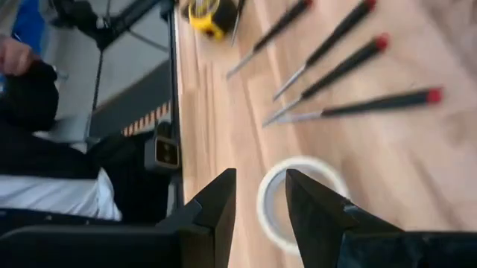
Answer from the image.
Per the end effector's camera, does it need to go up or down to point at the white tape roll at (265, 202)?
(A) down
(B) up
(A) down
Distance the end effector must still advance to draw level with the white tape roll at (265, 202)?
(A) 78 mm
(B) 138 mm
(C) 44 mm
(B) 138 mm
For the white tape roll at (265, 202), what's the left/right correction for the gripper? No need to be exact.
right by 19 mm
